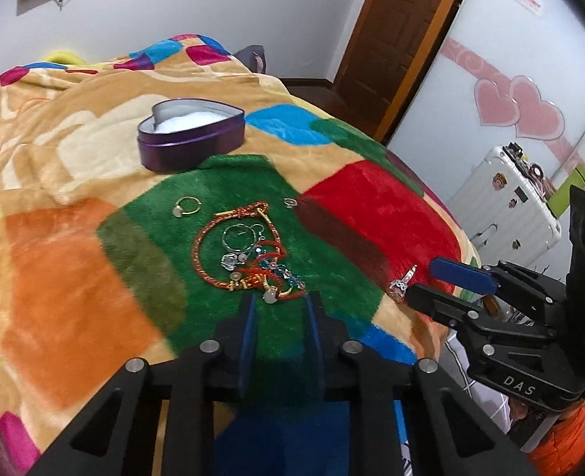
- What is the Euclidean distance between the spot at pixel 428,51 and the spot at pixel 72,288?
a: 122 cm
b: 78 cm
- a
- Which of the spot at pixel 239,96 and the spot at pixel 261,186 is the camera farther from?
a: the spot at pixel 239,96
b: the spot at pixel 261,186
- a
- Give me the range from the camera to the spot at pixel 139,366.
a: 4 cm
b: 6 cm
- b
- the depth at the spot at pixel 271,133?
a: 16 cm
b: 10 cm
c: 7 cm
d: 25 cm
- d
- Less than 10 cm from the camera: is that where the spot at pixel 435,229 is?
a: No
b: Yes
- a
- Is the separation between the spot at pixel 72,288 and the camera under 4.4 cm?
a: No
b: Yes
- a
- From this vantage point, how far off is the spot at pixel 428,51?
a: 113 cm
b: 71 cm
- b
